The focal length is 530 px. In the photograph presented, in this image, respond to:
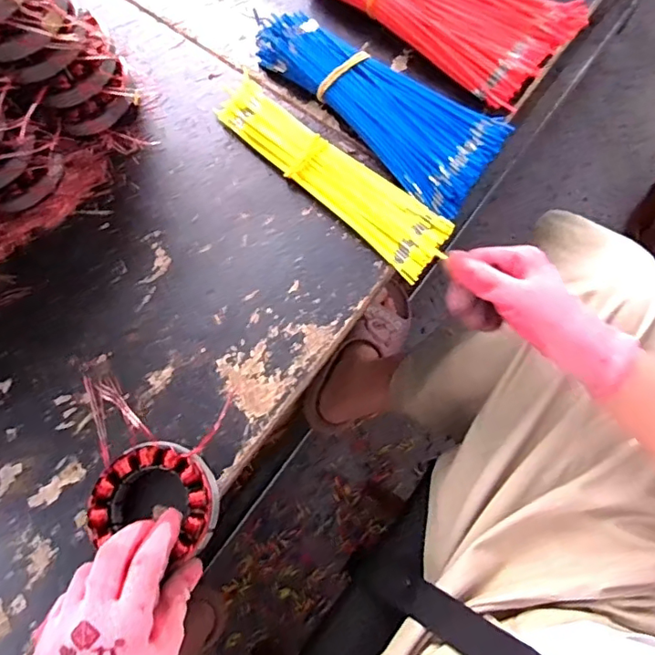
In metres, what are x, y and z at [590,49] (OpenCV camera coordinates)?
(0.477, -0.504, 0.955)

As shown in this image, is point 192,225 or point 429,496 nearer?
point 192,225

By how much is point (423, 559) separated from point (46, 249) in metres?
0.459

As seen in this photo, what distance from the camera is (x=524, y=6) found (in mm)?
467

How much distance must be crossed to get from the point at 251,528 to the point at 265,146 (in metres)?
0.688

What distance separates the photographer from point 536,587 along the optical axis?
1.418ft

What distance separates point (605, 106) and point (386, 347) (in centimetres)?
77.9

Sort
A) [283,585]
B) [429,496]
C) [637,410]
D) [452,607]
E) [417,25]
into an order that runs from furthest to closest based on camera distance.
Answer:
1. [283,585]
2. [429,496]
3. [417,25]
4. [452,607]
5. [637,410]

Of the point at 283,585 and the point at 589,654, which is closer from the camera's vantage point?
the point at 589,654

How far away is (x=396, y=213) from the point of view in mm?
450

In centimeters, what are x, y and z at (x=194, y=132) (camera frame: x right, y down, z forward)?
(-12.4, -18.2, 49.1)

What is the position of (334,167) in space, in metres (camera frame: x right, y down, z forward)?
(0.006, -0.140, 0.460)

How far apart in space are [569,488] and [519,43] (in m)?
0.381

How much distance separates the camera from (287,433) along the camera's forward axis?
2.535 ft

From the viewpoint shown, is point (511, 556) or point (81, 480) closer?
point (81, 480)

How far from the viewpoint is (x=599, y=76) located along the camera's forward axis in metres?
1.138

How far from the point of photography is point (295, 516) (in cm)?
92.2

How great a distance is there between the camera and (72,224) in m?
0.468

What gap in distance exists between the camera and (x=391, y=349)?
0.786m

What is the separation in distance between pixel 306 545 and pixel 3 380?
630 mm

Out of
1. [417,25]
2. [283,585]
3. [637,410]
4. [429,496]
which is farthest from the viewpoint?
[283,585]

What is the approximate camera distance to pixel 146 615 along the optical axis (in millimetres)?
310

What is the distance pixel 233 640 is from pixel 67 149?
0.782 meters
